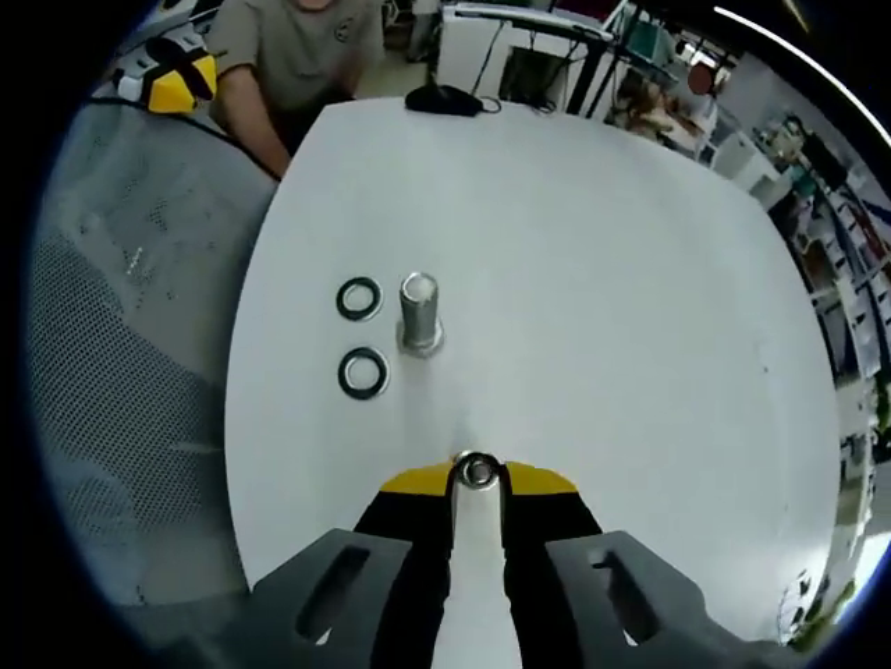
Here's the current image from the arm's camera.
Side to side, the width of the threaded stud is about 20 mm.
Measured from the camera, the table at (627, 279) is 254 mm away.
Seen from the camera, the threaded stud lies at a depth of 148 mm.
